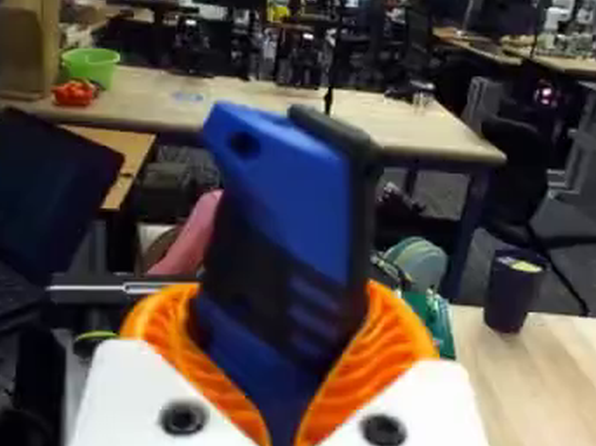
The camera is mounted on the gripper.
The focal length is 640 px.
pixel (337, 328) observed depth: 7 in
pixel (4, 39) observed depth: 75 in
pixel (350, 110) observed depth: 95 in
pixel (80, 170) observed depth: 34 in
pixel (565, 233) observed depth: 98 in
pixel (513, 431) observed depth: 28 in
